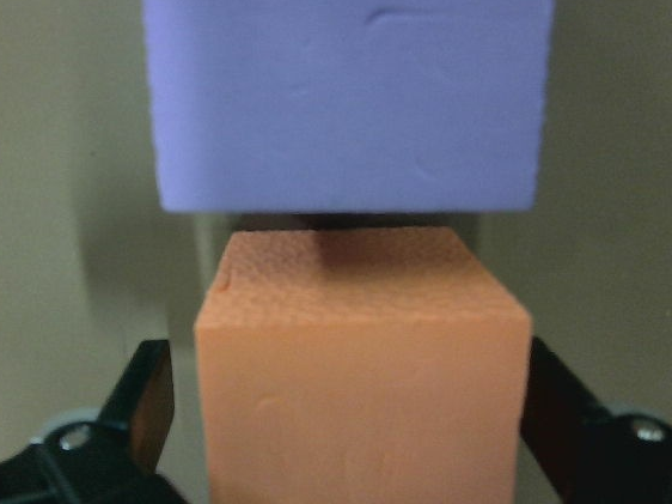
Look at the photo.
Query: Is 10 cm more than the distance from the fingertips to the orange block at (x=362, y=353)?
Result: yes
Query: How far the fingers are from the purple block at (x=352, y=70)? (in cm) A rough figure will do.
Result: roughly 10 cm
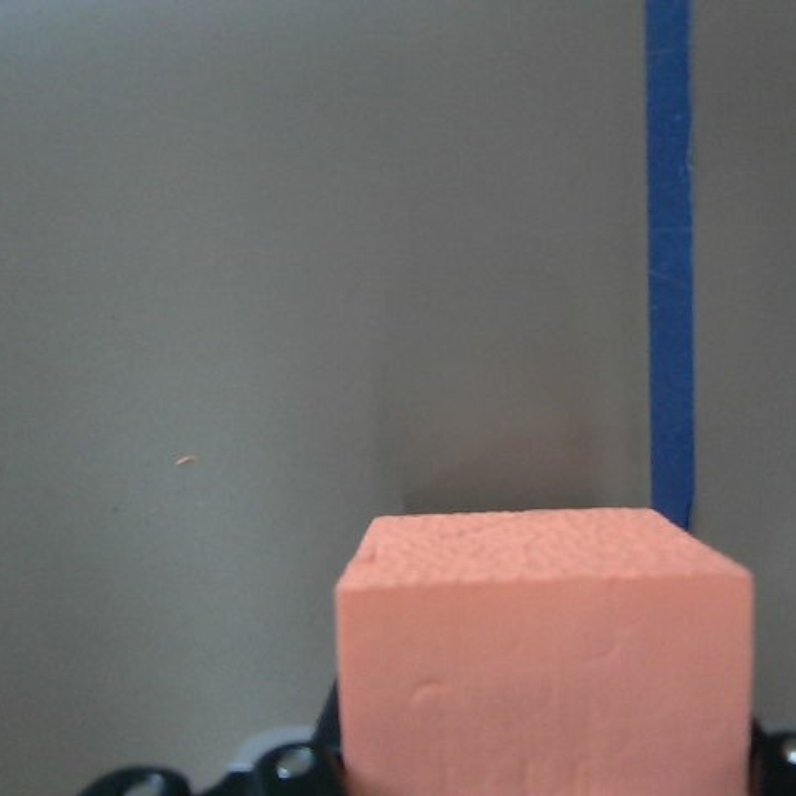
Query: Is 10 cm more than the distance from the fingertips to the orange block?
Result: yes
